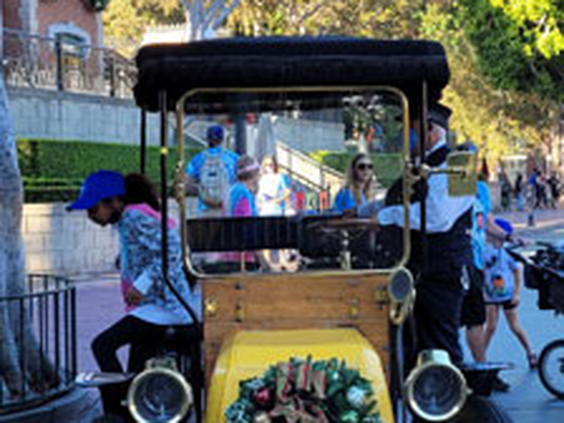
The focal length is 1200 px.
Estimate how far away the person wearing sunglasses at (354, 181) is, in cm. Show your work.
Edge pixels: (365, 153), (339, 214)
True size: about 34.0 cm
Apparent size = sqrt((365 - 339)^2 + (214 - 153)^2) = 66 px
Depth = focal length * true size / apparent size = 1200 * 34.0 / 66 = 618.2 cm
